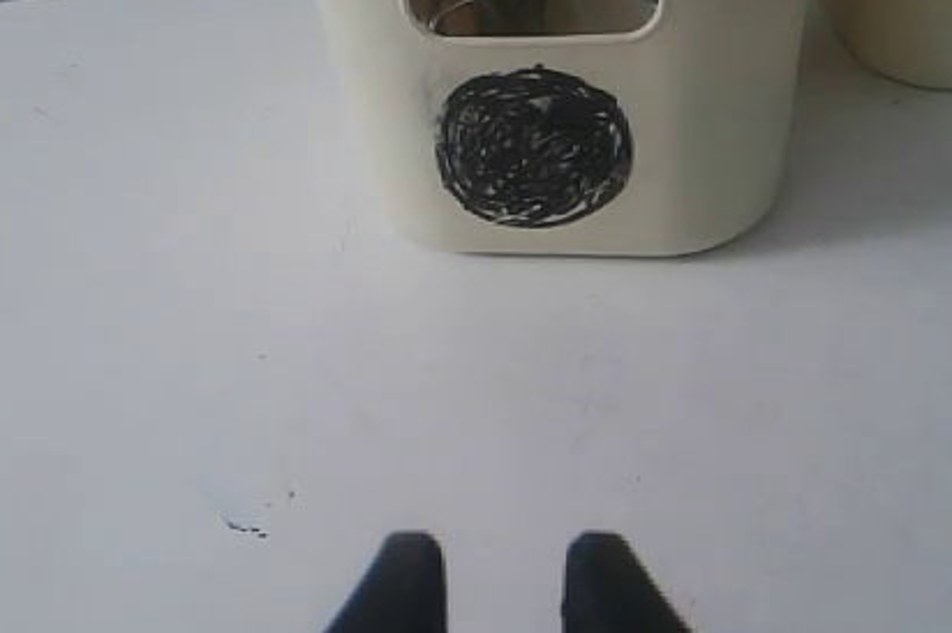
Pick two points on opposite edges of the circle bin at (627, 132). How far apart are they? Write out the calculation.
Real size: about 15.9 cm
Edges: (326, 32), (800, 32)
Apparent size = 800 - 326 = 474 px
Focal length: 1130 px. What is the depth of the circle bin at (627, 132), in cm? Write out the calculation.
Distance from the camera = focal length * real size / apparent size = 1130 * 15.9 / 474 = 37.9 cm
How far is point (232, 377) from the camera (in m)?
0.41
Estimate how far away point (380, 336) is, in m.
0.42
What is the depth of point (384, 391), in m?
0.40
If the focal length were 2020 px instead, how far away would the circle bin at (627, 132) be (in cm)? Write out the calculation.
Distance from the camera = focal length * real size / apparent size = 2020 * 15.9 / 474 = 67.8 cm
